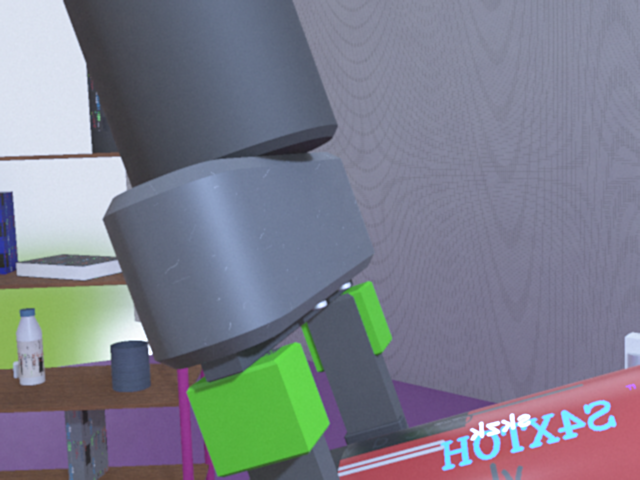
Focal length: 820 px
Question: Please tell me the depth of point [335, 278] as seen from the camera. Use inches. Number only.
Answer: 10.6

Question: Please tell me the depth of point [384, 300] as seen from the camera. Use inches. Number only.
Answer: 160.4

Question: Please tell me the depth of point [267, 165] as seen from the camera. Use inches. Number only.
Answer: 9.6

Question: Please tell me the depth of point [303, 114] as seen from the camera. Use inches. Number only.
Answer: 10.0

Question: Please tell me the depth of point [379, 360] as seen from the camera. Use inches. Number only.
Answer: 12.7

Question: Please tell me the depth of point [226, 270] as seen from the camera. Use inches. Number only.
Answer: 8.2

